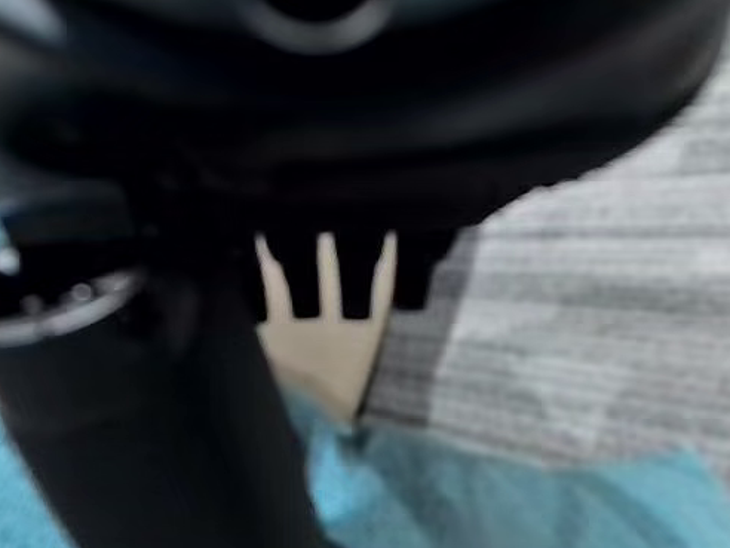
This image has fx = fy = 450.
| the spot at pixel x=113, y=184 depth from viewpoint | 58 mm |
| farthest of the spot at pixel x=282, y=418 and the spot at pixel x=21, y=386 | the spot at pixel x=282, y=418 |
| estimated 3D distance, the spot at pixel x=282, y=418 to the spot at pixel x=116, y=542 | 33 mm |
